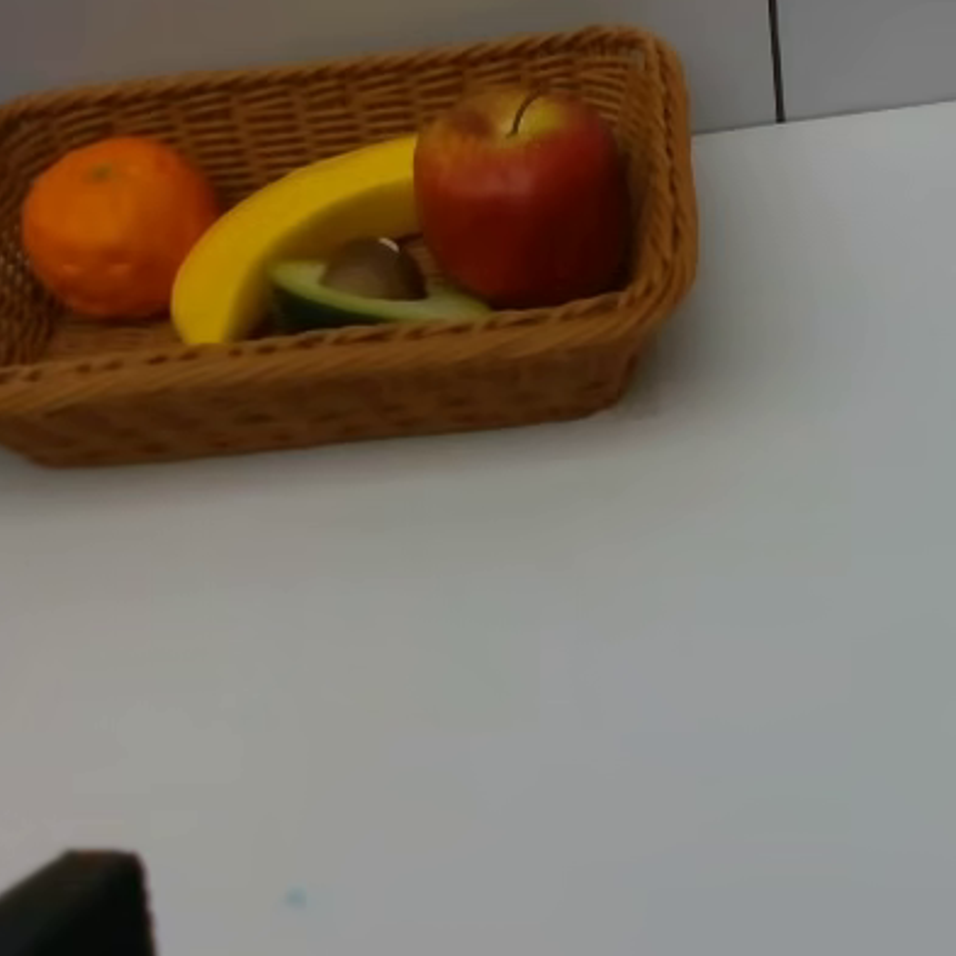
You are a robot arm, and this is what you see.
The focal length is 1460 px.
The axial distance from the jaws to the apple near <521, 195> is 16.6 in.
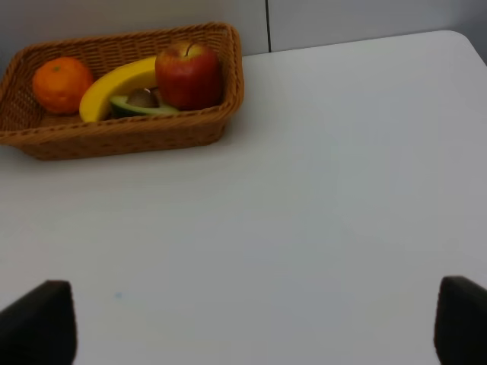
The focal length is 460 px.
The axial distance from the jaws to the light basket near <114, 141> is 15.6 in.
